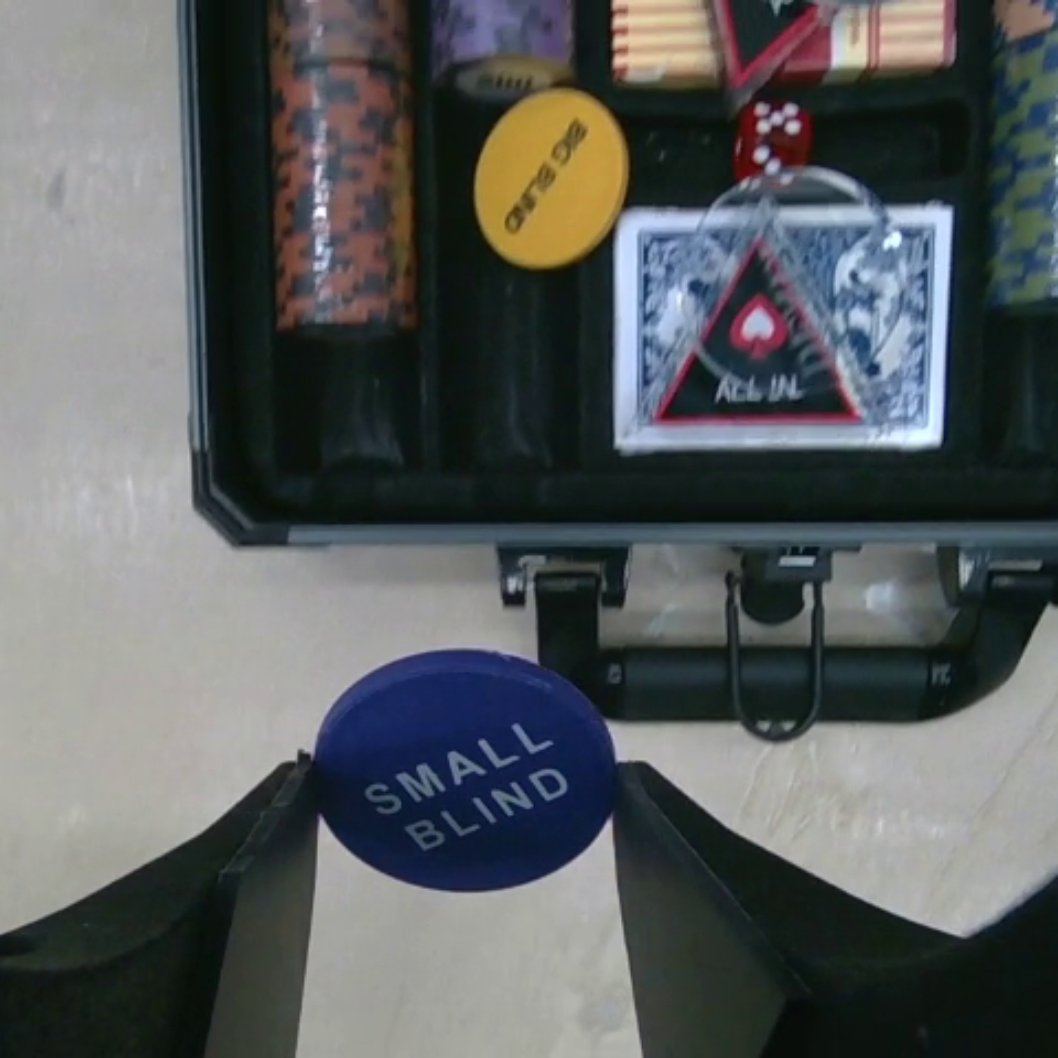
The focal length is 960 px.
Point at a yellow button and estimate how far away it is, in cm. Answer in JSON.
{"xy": [554, 155], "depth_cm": 26.5}
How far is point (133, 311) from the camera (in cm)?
30.6
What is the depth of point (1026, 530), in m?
0.24
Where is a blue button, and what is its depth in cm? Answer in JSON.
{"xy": [463, 759], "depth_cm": 14.3}
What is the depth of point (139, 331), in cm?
30.6
